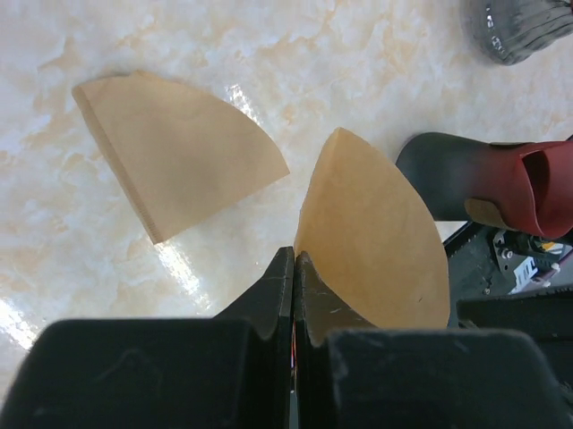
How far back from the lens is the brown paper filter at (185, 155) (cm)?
24.2 cm.
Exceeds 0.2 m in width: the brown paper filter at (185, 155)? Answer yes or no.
No.
